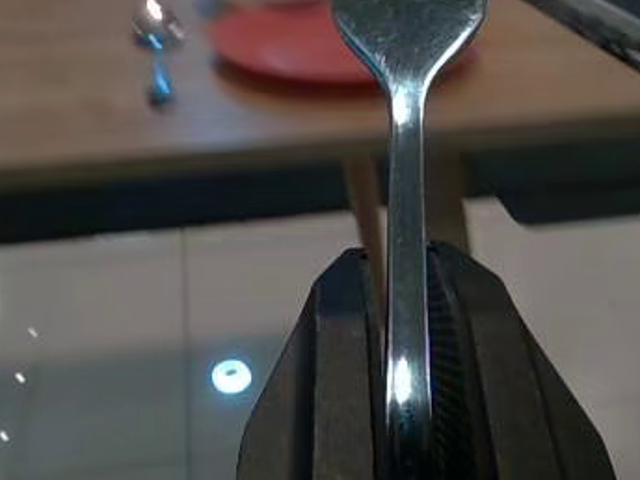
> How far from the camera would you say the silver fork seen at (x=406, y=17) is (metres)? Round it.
0.12 m
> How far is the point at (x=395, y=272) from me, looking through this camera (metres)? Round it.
0.09 m
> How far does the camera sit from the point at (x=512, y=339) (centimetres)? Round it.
8 cm
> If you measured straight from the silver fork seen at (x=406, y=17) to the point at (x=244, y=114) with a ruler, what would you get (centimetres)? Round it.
36 cm
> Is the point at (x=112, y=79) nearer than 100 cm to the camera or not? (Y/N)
Y
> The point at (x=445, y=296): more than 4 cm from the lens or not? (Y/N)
Y
